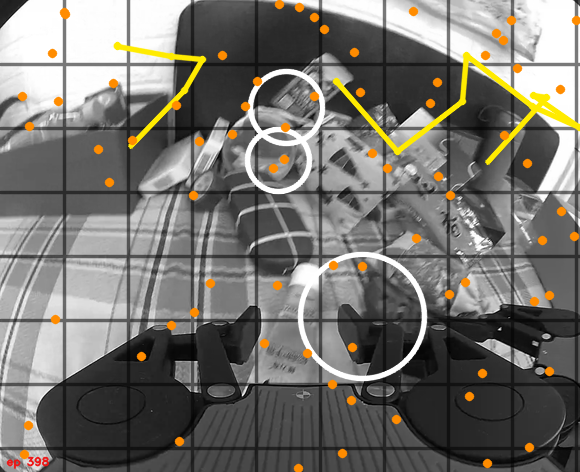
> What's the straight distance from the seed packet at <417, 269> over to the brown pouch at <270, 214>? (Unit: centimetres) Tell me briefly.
15.2 centimeters
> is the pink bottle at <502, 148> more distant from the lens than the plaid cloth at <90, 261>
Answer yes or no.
Yes.
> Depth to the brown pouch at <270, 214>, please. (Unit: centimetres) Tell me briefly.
The depth is 25.7 centimeters.
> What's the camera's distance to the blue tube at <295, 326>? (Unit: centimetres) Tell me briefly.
Close to 19.8 centimeters.
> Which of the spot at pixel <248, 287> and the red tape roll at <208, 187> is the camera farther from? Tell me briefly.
The red tape roll at <208, 187> is deeper.
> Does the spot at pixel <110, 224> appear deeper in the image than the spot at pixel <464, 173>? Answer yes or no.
No.
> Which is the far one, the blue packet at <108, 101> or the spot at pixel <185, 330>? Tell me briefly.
The blue packet at <108, 101> is the farther one.
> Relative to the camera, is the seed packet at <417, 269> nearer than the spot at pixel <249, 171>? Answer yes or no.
Yes.
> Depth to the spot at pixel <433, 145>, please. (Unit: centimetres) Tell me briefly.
It's roughly 34.3 centimeters from the lens.
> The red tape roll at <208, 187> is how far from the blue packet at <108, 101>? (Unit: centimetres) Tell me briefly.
Around 19.4 centimeters, point to point.
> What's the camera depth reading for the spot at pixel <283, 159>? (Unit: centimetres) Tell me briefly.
It's about 34.3 centimeters away.
